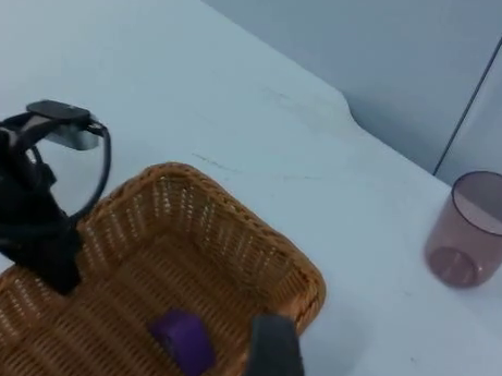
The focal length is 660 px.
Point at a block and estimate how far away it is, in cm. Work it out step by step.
Position in the image: (184, 340)
Endpoints: (165, 313), (209, 369)
Size in the image = √((209 - 165)² + (369 - 313)²) = 71 px
Physical size ≈ 5.8 cm
Depth = focal length × physical size / size in the image = 660 × 5.8 / 71 = 53.9 cm
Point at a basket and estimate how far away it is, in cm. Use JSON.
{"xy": [288, 278], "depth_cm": 56.8}
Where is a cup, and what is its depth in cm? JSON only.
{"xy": [480, 229], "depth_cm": 55.6}
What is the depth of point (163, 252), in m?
0.62
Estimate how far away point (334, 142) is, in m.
0.74
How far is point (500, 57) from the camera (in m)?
0.62
